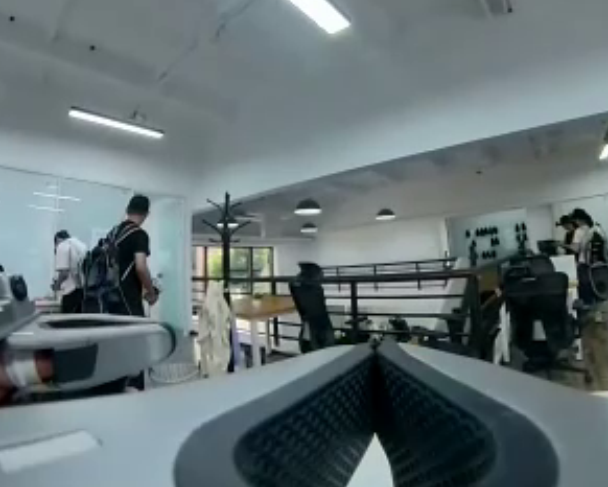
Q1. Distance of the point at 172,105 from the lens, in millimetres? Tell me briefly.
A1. In this image, the depth of the point at 172,105 is roughly 4657 mm.

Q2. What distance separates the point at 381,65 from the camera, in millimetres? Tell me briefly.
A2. The point at 381,65 is at a depth of 3067 mm.

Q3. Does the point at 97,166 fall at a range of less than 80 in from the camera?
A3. No.

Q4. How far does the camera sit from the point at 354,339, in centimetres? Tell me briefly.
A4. The z-distance from the camera to the point at 354,339 is 291.7 cm.

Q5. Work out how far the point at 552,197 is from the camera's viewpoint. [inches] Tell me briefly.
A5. Seen from the camera, the point at 552,197 lies at a depth of 153.0 in.

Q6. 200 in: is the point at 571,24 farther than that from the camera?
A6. No.

